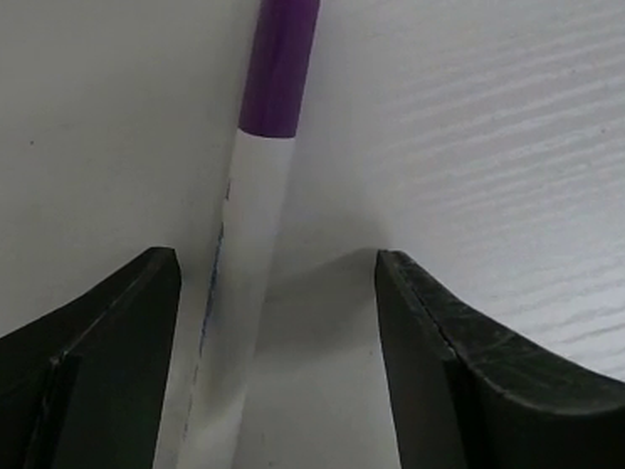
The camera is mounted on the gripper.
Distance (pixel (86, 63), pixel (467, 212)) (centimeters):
9.0
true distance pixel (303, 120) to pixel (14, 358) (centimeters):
8.0
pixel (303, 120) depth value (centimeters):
14.3
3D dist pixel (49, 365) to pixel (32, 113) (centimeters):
7.8
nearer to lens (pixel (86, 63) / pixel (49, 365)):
pixel (49, 365)
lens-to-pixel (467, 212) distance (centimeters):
14.9
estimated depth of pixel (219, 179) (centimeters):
14.6
